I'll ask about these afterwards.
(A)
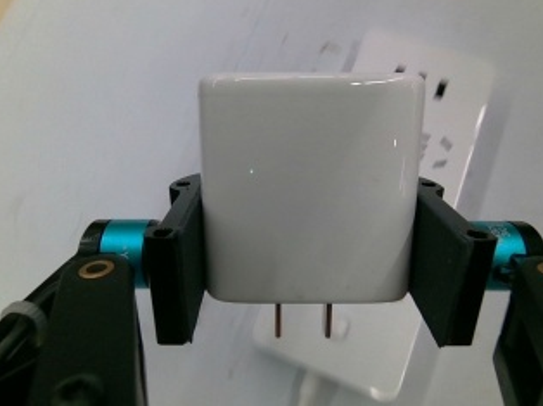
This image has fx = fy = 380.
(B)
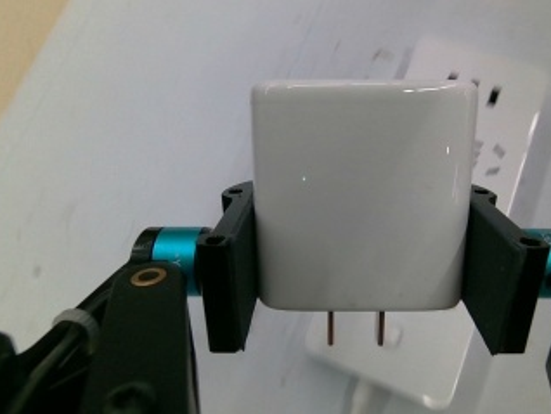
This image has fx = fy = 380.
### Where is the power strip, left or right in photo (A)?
Right

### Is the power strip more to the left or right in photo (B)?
Right

